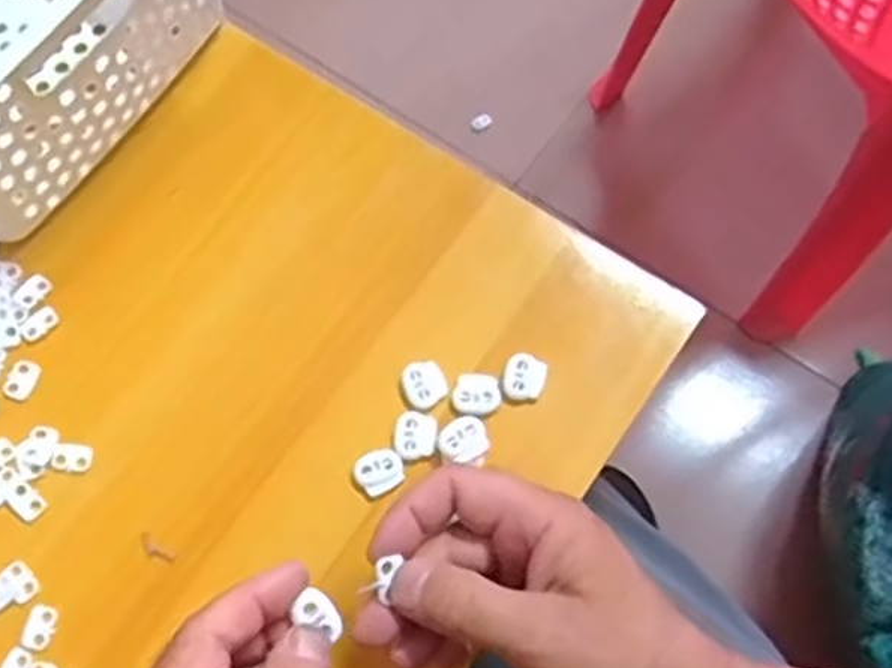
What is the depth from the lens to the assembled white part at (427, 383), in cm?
44.4
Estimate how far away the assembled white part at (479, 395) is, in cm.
44.0
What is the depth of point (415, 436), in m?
0.433
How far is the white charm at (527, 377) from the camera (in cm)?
44.2
